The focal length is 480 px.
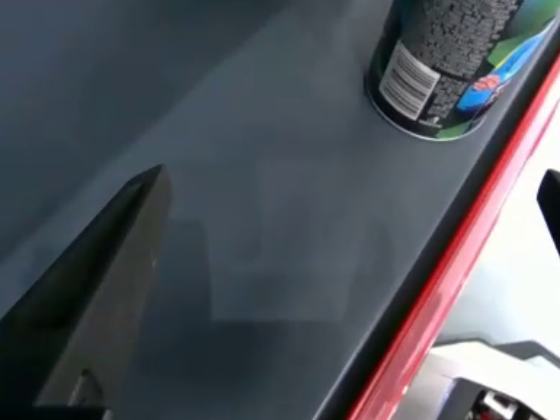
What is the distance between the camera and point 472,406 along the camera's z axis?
900 mm

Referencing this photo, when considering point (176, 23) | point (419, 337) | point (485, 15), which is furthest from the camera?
point (176, 23)

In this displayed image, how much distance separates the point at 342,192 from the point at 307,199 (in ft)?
0.054

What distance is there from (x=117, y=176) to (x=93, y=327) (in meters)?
0.142

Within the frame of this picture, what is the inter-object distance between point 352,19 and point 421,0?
0.090 metres

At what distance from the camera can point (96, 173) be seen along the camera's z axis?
21.6cm

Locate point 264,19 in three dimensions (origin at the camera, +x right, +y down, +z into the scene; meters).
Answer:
(-0.008, -0.104, 0.261)

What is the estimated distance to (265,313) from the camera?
192 millimetres

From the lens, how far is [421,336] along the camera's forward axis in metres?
0.207

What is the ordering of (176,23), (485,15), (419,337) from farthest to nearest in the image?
(176,23) → (419,337) → (485,15)

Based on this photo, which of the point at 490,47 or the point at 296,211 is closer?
the point at 490,47

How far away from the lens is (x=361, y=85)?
0.804 ft

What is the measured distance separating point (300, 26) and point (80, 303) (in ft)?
0.708

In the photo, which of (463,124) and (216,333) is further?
(463,124)

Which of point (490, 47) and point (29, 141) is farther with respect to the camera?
point (29, 141)

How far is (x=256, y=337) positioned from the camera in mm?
188

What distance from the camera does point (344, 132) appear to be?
0.231m

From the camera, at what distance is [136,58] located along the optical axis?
24.5cm

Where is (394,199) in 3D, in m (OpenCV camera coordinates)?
(0.053, -0.004, 0.216)

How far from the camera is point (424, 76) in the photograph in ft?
0.662

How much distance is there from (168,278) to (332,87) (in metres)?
0.124

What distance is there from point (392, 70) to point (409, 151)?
40mm

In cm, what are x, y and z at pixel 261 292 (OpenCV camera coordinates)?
(-0.7, 3.4, 19.6)
